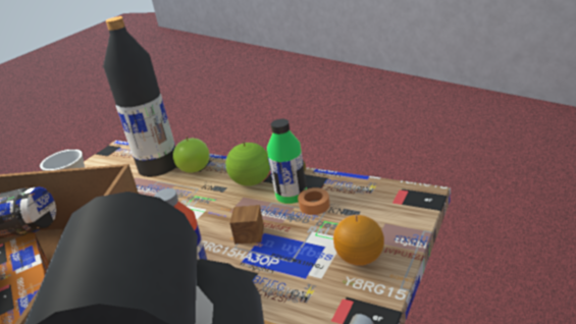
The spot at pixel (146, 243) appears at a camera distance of 31.9 cm.
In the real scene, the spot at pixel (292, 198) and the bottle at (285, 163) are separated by 6.9 cm, point to point.
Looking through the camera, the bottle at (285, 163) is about 82.0 cm away.
